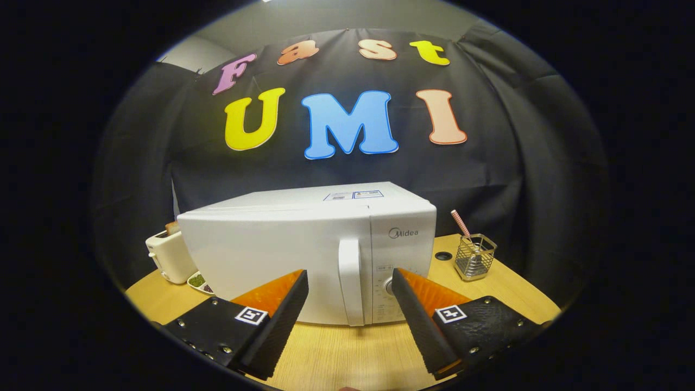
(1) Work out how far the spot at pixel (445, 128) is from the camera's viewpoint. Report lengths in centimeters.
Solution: 55.3 centimeters
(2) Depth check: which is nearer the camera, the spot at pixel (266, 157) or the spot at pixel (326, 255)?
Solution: the spot at pixel (326, 255)
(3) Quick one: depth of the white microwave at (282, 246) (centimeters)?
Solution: 18.0 centimeters
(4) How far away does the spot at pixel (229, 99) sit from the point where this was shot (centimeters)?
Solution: 56.0 centimeters
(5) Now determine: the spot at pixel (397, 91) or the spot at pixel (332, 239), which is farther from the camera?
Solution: the spot at pixel (397, 91)
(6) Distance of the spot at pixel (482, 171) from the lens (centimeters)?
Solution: 52.5 centimeters
